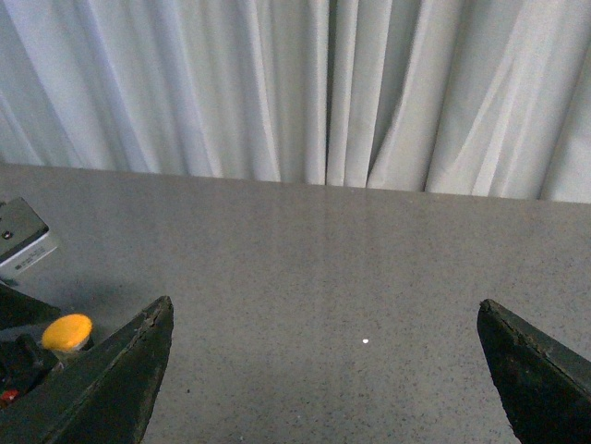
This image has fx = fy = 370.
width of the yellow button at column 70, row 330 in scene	3.9 centimeters
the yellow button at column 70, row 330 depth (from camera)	31.1 centimeters
